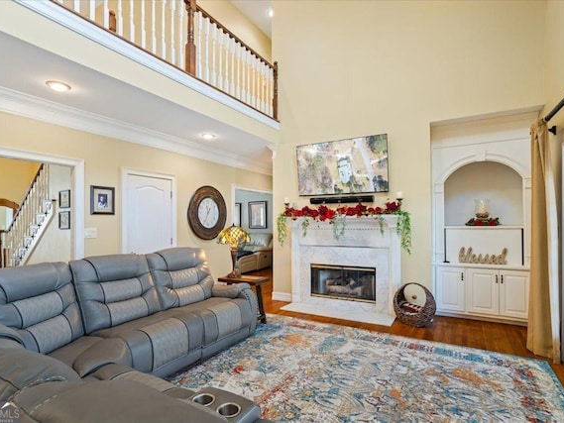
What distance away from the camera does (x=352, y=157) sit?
4.82m

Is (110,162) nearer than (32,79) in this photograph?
No

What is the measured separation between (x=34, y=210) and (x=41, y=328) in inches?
157

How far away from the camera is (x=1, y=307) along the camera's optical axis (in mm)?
2004

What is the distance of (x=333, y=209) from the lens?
4931 millimetres

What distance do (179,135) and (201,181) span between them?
3.42 ft

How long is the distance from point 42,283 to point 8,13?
6.42 feet

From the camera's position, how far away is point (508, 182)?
14.8 feet

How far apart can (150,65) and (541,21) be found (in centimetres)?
454

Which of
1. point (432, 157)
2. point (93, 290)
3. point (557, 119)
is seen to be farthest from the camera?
point (432, 157)

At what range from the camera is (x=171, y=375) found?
8.68 feet

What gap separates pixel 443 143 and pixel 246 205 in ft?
21.1

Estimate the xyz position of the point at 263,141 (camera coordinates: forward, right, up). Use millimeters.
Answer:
(5220, -319, 1172)

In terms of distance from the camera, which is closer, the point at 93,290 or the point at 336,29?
the point at 93,290

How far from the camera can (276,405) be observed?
7.44 feet

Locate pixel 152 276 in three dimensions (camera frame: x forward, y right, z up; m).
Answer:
(3.17, -1.33, -0.67)

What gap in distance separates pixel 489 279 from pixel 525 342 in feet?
2.95

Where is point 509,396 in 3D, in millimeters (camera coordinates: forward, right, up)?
(2420, 1722, -1402)

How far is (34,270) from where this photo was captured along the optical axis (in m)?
2.29

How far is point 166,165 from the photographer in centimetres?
498

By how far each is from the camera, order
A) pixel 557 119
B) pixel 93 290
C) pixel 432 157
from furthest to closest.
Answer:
pixel 432 157 → pixel 557 119 → pixel 93 290

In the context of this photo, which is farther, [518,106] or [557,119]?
[518,106]

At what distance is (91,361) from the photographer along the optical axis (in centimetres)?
194
